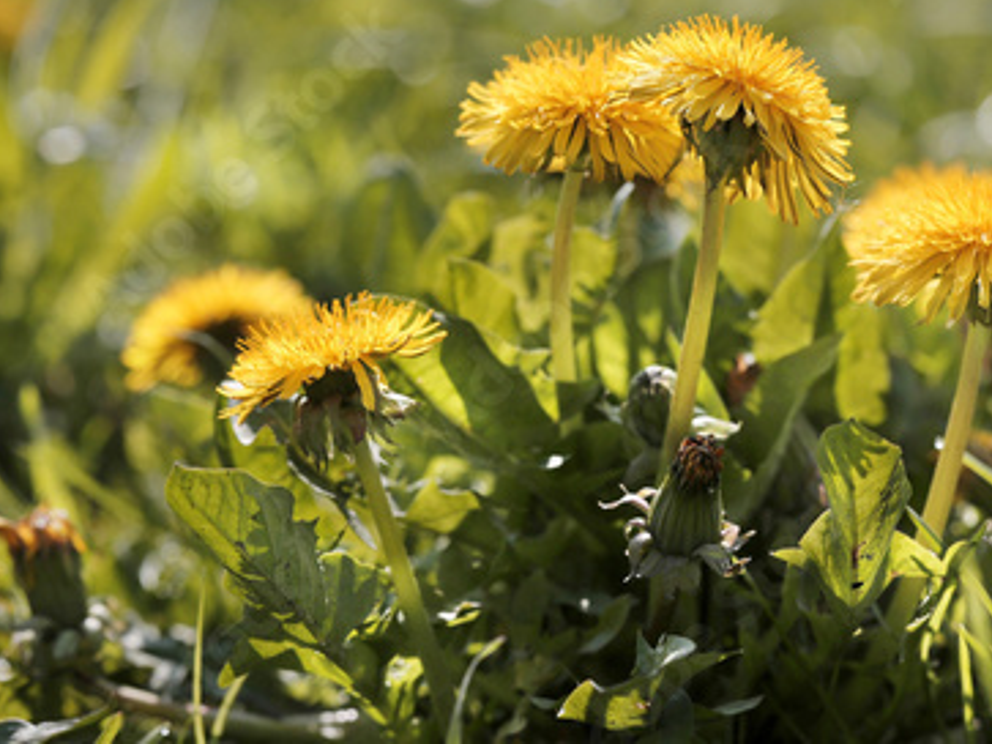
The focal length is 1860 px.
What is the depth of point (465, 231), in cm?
36.5
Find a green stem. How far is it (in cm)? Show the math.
Location: (938, 485)
Edge pixels: (886, 660), (987, 326)
Size in the image = √((987 − 886)² + (660 − 326)²) = 349 px
Real size ≈ 5.4 cm
Distance = focal length × real size ÷ size in the image = 1860 × 5.4 ÷ 349 = 28.8 cm
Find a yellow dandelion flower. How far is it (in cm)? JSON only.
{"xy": [976, 247], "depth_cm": 27.8}
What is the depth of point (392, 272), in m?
0.378
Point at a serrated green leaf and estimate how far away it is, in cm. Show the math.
Location: (274, 556)
Edge pixels: (176, 466), (353, 627)
Size in the image = √((353 − 176)² + (627 − 466)²) = 239 px
Real size ≈ 3.7 cm
Distance = focal length × real size ÷ size in the image = 1860 × 3.7 ÷ 239 = 28.8 cm
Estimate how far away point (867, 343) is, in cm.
33.5
